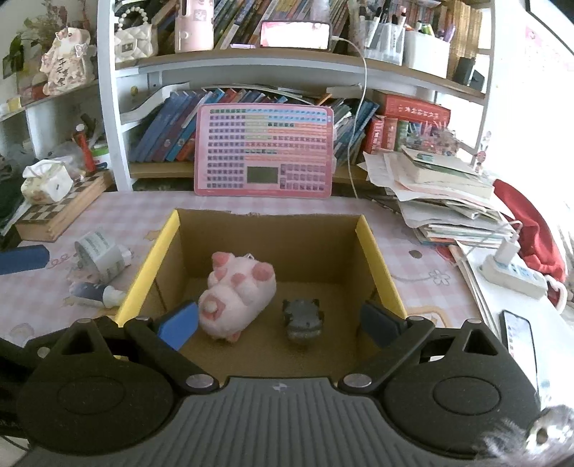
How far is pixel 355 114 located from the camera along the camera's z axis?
0.604 metres

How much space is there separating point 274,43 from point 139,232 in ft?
1.589

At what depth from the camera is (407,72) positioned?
17.88 inches

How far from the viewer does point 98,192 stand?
1.942 feet

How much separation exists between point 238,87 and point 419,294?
1.926 ft

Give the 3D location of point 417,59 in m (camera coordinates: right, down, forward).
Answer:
(0.306, -0.394, 0.430)

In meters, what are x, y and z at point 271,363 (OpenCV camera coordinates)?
(-0.007, 0.140, 0.281)

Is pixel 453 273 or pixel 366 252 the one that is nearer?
pixel 366 252

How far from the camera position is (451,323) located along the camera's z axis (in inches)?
12.76

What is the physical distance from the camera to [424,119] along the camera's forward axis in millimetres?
604

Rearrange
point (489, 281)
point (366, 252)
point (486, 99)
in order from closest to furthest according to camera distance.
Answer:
1. point (366, 252)
2. point (489, 281)
3. point (486, 99)

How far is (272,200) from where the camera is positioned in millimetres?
593

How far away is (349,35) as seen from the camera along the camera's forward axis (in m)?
0.461

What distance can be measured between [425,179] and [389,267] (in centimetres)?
20.6

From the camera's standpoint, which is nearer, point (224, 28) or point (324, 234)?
point (324, 234)

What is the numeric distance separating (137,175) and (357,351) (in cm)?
64.8

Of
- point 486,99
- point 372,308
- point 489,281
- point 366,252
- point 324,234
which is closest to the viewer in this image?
point 372,308

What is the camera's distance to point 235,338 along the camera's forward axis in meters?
0.292

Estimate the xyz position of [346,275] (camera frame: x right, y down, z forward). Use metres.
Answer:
(0.096, 0.051, 0.368)

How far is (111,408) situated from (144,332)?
44mm

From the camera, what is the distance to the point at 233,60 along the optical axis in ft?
1.791

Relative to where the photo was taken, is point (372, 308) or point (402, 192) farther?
point (402, 192)

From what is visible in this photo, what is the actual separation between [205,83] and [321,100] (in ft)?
1.224
